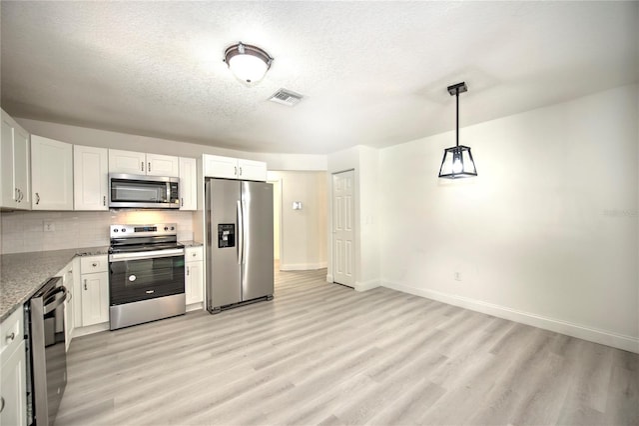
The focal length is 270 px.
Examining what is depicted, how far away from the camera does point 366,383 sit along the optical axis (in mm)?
2119

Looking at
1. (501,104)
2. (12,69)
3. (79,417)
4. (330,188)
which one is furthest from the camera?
(330,188)

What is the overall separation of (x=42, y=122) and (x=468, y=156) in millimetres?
4975

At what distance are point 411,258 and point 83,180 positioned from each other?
460cm

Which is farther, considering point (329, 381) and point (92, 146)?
point (92, 146)

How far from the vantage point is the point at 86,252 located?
10.0ft

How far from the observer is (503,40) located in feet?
5.99

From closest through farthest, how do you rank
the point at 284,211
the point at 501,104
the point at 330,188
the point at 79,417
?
the point at 79,417 < the point at 501,104 < the point at 330,188 < the point at 284,211

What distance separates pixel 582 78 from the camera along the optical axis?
2393 millimetres

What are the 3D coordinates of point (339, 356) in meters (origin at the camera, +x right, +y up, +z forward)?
(0.19, -1.33, 2.51)

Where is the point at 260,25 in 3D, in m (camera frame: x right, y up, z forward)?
(-0.36, 1.14, 1.65)

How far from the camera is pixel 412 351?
2.59 meters

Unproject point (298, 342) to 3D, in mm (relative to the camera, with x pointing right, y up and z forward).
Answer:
(-222, -1338, 2793)

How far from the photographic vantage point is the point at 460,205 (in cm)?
377

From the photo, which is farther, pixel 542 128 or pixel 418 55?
pixel 542 128

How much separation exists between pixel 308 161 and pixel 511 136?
324 centimetres

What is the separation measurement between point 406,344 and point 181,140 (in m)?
4.14

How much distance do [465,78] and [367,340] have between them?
265 centimetres

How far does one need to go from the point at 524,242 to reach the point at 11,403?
4378 millimetres

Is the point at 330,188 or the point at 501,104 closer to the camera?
the point at 501,104

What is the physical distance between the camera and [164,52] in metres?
1.93

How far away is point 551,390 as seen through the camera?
6.62ft

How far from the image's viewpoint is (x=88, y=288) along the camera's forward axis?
2984 mm
